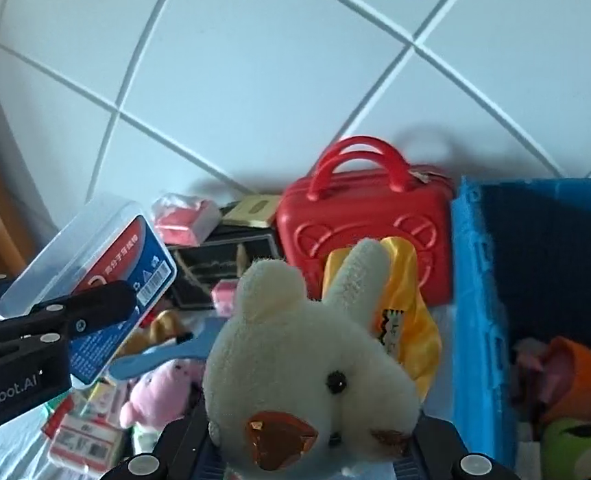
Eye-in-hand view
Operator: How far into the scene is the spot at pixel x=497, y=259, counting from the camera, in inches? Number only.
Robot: 20.1
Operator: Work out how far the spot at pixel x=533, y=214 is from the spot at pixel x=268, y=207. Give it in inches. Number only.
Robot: 18.6
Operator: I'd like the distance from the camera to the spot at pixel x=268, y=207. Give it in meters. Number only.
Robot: 0.796
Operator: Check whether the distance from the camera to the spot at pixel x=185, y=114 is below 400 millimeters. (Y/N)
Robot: N
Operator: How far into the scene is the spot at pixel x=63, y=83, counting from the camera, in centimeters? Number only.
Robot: 80.5
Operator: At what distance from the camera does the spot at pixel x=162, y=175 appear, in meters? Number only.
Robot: 0.888
